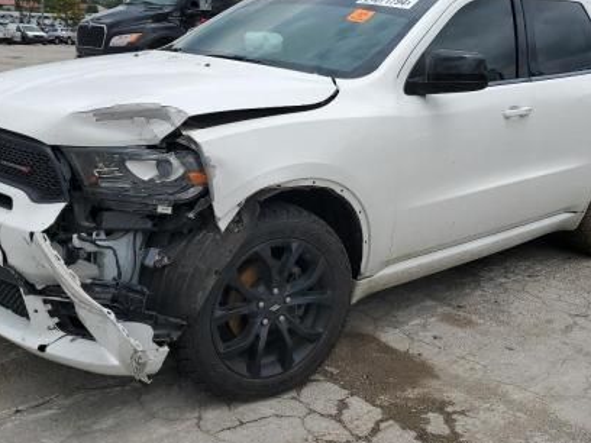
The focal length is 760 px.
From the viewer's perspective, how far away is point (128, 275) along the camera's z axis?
2756 mm

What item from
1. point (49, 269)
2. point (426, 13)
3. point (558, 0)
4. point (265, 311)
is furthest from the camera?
point (558, 0)

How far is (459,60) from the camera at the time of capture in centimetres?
330

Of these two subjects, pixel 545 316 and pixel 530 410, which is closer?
pixel 530 410

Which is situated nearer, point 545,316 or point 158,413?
point 158,413

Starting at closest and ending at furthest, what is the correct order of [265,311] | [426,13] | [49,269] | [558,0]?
[49,269]
[265,311]
[426,13]
[558,0]

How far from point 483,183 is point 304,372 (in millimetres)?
1382

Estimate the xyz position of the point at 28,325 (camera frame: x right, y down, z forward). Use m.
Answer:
(-0.97, 0.38, 2.82)

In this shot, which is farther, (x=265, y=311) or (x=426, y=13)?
(x=426, y=13)

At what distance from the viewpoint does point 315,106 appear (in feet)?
10.1

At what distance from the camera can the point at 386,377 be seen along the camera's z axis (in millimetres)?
3437

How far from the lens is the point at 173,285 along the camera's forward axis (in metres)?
2.75

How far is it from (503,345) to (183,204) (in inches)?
75.7

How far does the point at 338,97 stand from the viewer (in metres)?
3.19

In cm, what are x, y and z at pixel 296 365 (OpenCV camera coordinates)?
(0, 60, 319)

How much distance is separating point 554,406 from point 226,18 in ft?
9.00

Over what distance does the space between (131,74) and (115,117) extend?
24.9 inches

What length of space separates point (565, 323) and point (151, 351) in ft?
7.92

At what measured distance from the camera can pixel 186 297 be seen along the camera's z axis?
8.99 feet

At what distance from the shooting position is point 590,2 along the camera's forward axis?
471 centimetres

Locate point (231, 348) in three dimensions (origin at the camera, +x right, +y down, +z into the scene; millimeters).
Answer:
(-248, 489, 2979)

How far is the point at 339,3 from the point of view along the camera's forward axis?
3914mm

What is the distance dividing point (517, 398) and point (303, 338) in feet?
3.16
